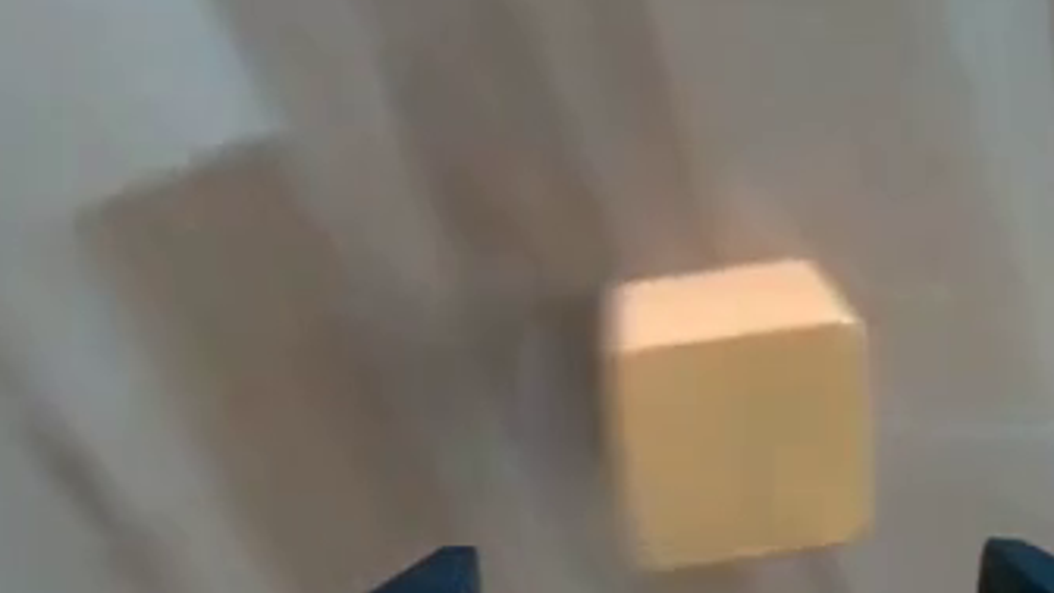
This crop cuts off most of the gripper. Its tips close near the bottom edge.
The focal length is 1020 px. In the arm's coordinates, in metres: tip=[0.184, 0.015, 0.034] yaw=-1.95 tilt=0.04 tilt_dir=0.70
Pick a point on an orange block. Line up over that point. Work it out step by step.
Orange block: pixel (732, 343)
Spot straight below the gripper: (734, 510)
Offset right in the picture ≈ -0.001 m
Offset up in the picture ≈ 0.021 m
Picture right, in the arm's axes = (cos(yaw), sin(yaw)) = (cos(-1.95), sin(-1.95)) = (-0.370, -0.929)
Picture up, in the arm's axes = (-sin(yaw), cos(yaw)) = (0.929, -0.370)
Move = offset right × picture right + offset up × picture up = -0.001 × (-0.370, -0.929) + 0.021 × (0.929, -0.370) = (0.020, -0.007) m
New position = tip + move = (0.184, 0.015) + (0.020, -0.007) = (0.204, 0.008) m
Length of the move = √(0.020² + (-0.007)²) = 0.021 m
Lined up before moving (within 0.02 m)? 0.021 ≥ 0.02, so no
